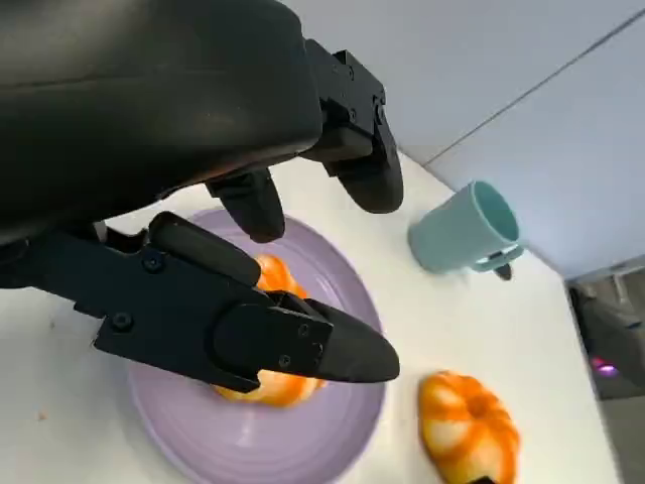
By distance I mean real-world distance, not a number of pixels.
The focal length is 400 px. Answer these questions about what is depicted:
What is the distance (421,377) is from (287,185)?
0.23 metres

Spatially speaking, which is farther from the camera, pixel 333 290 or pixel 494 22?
pixel 494 22

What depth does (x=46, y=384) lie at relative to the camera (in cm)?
20.9

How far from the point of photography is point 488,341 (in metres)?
0.47

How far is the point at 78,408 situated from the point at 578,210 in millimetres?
631

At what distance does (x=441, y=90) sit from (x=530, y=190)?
0.21 m

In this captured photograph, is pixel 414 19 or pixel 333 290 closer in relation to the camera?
pixel 333 290

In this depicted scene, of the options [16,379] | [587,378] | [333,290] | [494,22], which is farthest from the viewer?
[587,378]

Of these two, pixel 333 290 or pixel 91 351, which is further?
pixel 333 290

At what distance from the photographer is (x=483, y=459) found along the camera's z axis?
0.31 m

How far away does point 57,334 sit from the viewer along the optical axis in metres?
0.22

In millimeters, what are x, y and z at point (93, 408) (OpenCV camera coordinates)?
(-129, 91, 216)

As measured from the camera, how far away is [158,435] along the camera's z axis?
203mm

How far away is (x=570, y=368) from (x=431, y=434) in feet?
1.15

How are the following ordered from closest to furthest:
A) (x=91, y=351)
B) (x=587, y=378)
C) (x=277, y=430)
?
(x=91, y=351) → (x=277, y=430) → (x=587, y=378)

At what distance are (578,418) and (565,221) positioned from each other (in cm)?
27.9

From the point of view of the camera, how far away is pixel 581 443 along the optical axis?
0.50 m

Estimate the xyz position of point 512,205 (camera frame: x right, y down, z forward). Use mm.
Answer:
(275, -58, 590)

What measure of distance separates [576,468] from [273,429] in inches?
16.17

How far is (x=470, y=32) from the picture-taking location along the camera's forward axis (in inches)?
15.60

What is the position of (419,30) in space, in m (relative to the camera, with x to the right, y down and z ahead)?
(0.094, -0.220, 0.405)

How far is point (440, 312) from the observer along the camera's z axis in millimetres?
441

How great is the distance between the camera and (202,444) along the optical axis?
0.767 ft
